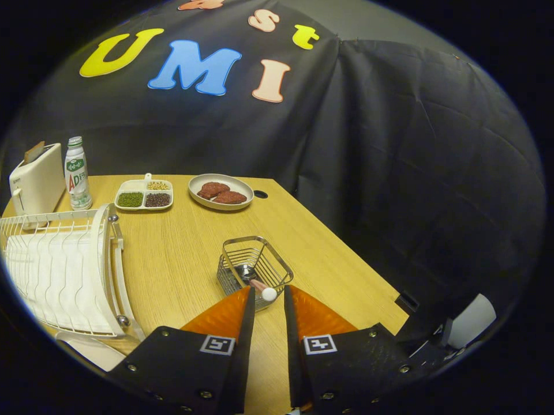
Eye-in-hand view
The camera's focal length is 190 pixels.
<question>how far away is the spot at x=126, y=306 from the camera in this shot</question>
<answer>The depth is 0.170 m.</answer>
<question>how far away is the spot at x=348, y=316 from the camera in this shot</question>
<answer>The depth is 0.296 m.</answer>
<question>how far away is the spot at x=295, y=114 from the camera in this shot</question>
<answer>The depth is 0.881 m.</answer>
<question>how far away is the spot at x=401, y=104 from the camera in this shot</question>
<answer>The depth is 0.624 m.</answer>
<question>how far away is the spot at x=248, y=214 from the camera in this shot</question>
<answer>The depth is 0.555 m.</answer>
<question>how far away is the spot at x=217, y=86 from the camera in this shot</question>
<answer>The depth is 0.584 m.</answer>
